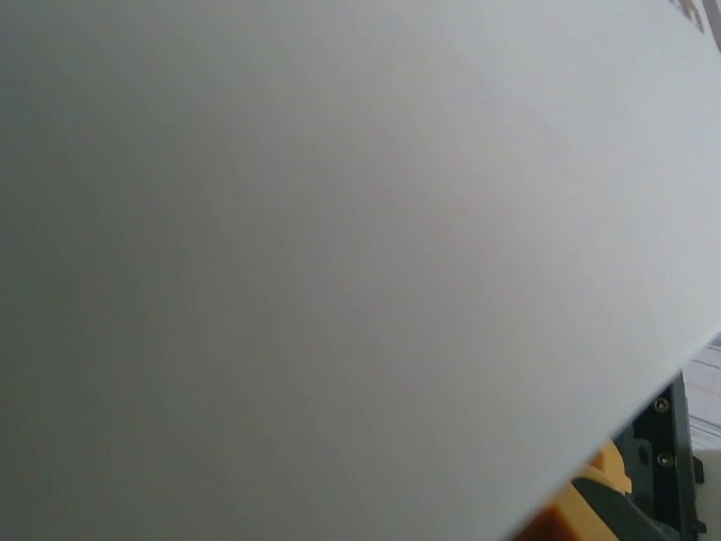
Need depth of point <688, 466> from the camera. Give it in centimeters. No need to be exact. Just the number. 12
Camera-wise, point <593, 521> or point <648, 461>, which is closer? point <593, 521>
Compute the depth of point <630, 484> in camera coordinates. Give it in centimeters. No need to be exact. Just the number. 11
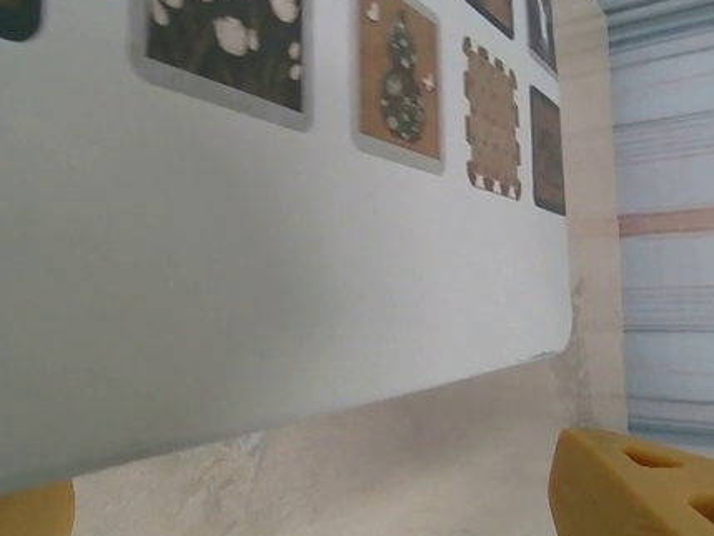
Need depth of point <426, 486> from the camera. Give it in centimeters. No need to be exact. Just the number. 32
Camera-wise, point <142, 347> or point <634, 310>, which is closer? point <142, 347>
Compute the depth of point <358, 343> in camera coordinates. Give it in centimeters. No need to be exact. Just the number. 12
